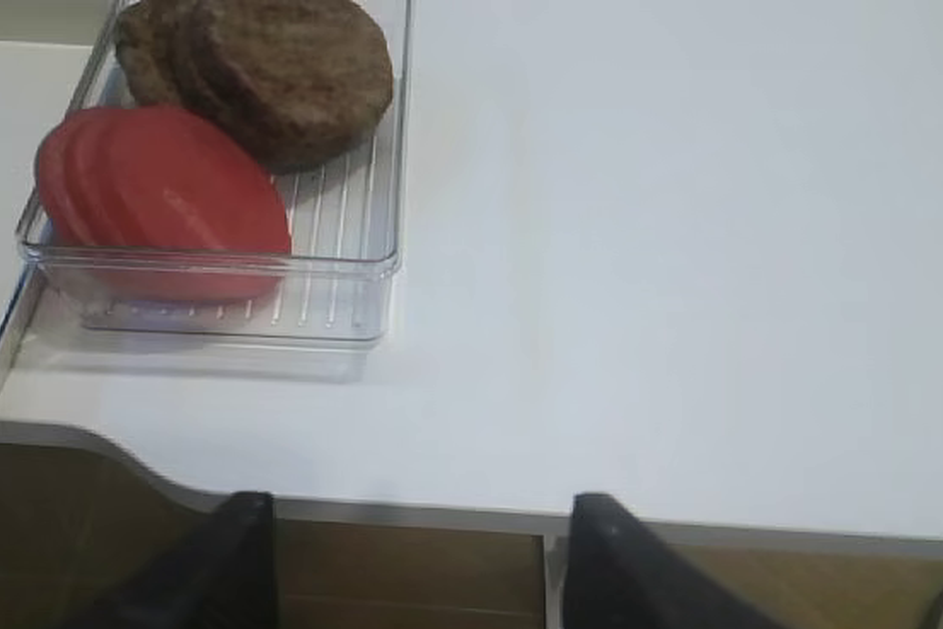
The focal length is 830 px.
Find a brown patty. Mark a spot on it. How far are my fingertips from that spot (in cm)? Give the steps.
Where the fingertips would meet: at (423, 553), depth ≈ 12.2 cm
Brown patty: at (297, 69), depth ≈ 36.1 cm
Ahead = object depth − fingertip depth = 36.1 − 12.2 = 23.9 cm
Right of the fingertips ≈ -5.5 cm
Down from the fingertips ≈ -16.1 cm
Total distance = √(ahead² + right² + down²) = √(23.9² + (-5.5)² + (-16.1)²) = 29.3 cm
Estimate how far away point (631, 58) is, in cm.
45.6
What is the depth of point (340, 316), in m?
0.34
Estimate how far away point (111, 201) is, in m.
0.29
